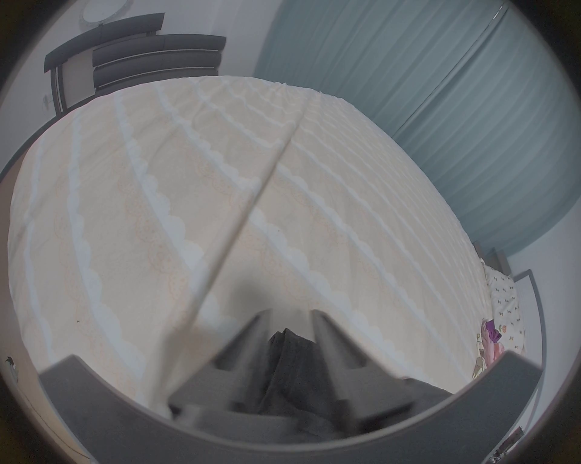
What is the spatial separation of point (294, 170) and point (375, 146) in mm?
444

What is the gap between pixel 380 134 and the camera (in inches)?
25.88

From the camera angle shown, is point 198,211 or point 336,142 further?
point 336,142

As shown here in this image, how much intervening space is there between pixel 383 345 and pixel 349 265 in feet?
0.319

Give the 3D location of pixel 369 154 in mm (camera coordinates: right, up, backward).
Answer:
(215, 213, -372)

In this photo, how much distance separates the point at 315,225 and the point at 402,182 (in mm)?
408

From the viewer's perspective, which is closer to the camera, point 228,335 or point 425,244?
point 228,335

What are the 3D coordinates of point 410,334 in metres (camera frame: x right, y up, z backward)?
(0.156, -0.132, -0.149)

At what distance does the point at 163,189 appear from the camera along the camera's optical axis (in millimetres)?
116

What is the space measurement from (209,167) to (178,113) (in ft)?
0.469

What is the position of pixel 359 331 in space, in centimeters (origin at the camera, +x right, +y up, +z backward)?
(6.7, -9.5, -12.7)

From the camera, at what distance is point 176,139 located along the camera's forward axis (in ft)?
0.486

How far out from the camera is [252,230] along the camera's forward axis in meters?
0.132

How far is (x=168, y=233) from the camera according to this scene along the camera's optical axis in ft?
0.335

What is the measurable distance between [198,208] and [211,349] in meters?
0.109

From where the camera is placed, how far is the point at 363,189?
250mm

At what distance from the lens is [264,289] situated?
0.114 meters

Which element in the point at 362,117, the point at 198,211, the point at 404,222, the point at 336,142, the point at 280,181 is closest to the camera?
the point at 198,211

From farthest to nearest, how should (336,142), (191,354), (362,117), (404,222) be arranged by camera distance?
(362,117)
(336,142)
(404,222)
(191,354)

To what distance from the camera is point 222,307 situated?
96 mm

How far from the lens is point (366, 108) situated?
39.49 inches

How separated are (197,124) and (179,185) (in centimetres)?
12.3

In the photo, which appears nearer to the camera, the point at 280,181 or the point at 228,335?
the point at 228,335
